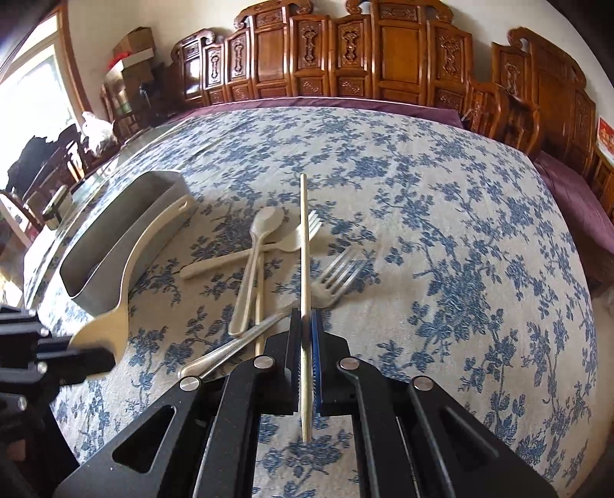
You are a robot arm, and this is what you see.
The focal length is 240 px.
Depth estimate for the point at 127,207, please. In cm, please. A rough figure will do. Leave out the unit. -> 28
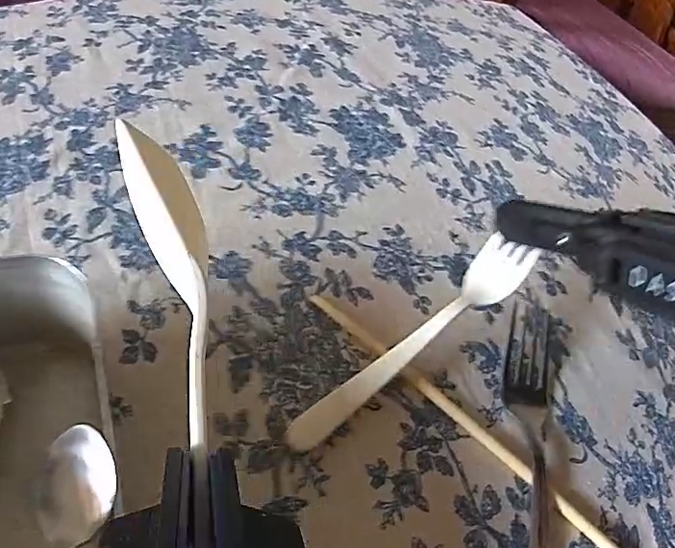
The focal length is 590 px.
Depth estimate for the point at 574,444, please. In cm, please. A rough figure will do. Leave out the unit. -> 26
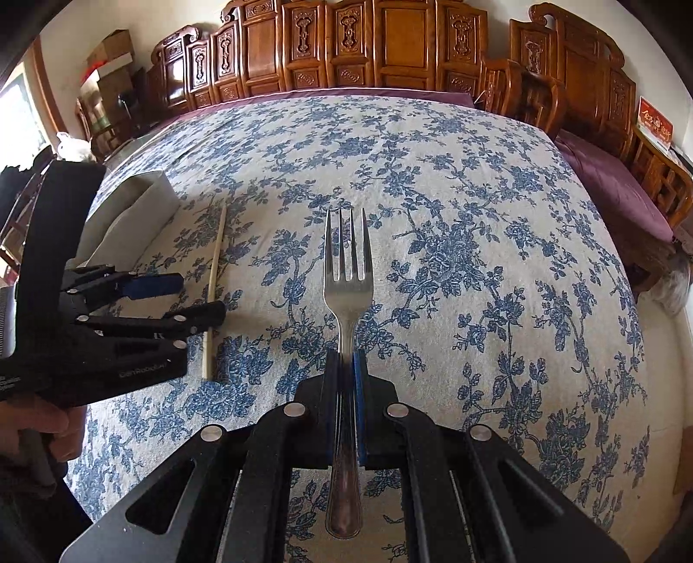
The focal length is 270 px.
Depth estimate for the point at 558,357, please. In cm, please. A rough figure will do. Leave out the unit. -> 14
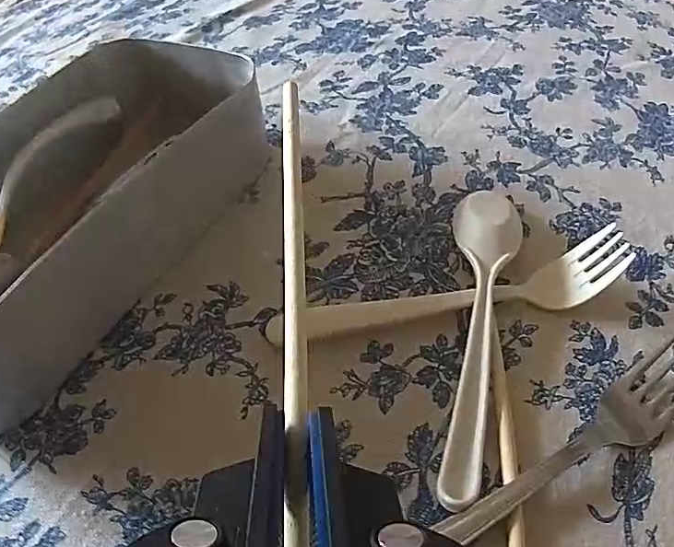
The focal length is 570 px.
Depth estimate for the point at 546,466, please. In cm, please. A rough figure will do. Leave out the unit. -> 17
